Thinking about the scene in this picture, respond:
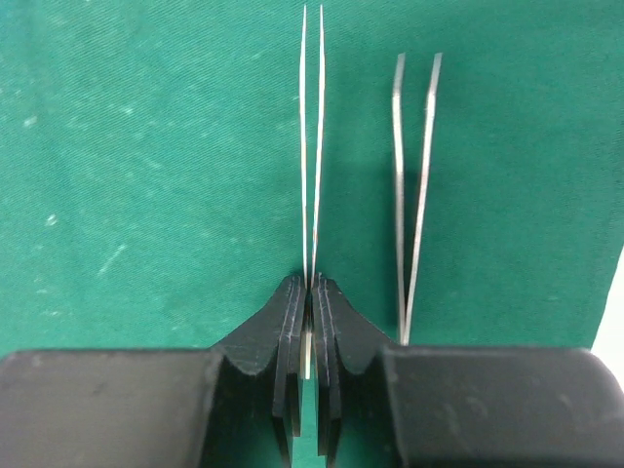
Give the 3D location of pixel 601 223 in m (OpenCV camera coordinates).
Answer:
(0.104, -0.003, 0.135)

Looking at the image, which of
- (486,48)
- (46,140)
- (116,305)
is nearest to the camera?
(486,48)

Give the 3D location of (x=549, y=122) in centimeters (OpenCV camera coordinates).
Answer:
(7.9, -3.7, 12.6)

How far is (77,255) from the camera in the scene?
0.155 metres

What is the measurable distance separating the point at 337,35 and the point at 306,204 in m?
0.057

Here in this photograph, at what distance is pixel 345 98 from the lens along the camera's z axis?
0.128m

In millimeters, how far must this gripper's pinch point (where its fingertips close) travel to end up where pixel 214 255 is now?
36

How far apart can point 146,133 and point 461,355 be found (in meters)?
0.135

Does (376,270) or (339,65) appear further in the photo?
(376,270)

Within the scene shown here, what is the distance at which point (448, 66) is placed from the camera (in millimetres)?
123

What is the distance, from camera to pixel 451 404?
0.030 metres

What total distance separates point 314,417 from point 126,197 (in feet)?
0.406

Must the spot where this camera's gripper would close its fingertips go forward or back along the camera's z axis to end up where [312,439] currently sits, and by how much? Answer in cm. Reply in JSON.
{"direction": "forward", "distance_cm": 2.7}

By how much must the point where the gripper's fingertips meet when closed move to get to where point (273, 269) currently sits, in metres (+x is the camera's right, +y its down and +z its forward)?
(-0.011, -0.004, 0.001)

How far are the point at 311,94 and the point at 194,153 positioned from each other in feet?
0.154

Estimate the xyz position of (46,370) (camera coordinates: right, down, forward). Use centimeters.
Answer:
(-2.2, 1.1, 3.2)

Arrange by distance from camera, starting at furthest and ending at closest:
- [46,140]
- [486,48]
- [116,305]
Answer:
1. [116,305]
2. [46,140]
3. [486,48]

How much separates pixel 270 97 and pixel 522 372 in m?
0.118

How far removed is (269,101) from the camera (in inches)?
5.14

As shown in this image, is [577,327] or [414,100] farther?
[577,327]

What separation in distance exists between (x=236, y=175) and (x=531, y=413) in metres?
0.124

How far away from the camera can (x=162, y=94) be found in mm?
132

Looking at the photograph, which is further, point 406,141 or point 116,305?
point 116,305

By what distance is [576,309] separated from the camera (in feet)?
0.480

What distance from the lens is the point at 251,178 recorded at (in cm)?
14.0

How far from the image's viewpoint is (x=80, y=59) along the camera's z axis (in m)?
0.131

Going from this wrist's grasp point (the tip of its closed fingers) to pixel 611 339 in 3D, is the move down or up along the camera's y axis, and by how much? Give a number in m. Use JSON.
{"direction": "down", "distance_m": 0.023}
